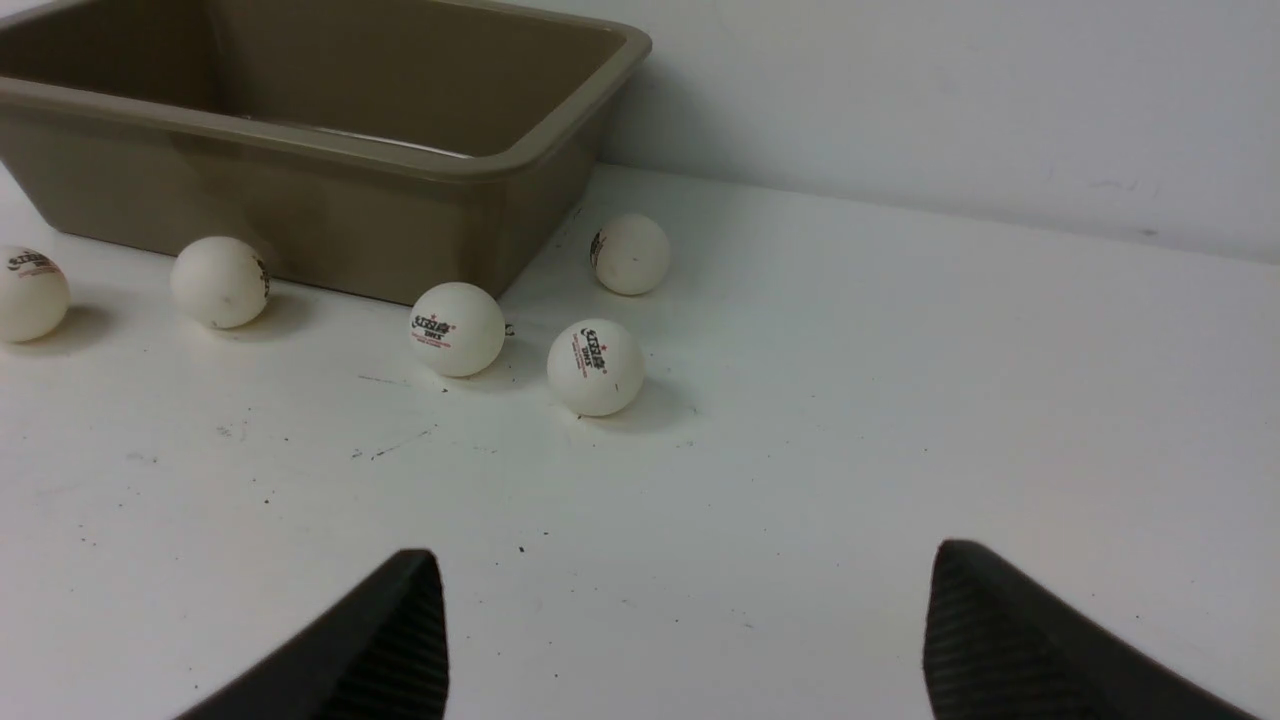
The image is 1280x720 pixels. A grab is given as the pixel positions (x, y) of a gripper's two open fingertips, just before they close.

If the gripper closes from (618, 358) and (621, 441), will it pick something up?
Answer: Yes

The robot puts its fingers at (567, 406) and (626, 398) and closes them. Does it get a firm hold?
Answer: No

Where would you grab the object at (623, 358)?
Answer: [[526, 406], [662, 387]]

